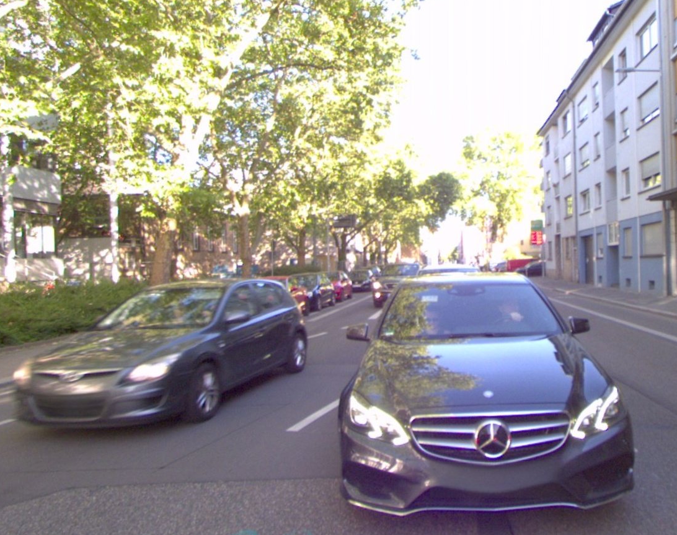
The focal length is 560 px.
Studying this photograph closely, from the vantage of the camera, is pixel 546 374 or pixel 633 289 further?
pixel 633 289

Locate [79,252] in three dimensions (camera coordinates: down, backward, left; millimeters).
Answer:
(-1079, -44942, 17861)

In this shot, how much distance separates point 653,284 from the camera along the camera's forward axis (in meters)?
21.7

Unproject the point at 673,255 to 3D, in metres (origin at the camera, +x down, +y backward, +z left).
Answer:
(-0.44, -19.22, -12.66)

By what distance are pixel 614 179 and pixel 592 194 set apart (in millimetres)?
2874

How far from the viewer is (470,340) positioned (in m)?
6.13

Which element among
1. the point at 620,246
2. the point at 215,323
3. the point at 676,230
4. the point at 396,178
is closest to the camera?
the point at 215,323

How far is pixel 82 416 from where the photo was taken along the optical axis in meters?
5.53

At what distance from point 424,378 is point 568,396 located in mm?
949

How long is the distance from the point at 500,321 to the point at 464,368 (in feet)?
4.51

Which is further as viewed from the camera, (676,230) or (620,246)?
(620,246)

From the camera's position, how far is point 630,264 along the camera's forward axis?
24.3 meters

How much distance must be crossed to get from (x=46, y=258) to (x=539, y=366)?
3438 cm

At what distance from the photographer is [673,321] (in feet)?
46.5

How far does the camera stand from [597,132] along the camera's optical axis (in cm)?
2937

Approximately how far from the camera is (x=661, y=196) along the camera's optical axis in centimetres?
1813

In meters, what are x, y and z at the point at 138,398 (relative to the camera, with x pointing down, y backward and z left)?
(1.22, -5.67, 1.76)

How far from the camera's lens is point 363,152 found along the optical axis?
125 feet

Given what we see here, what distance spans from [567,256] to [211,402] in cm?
3634

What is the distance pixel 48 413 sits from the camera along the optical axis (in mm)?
5710

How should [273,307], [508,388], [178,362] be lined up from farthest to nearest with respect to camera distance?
[273,307]
[178,362]
[508,388]

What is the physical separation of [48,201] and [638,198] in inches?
1207

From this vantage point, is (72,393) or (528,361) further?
(72,393)
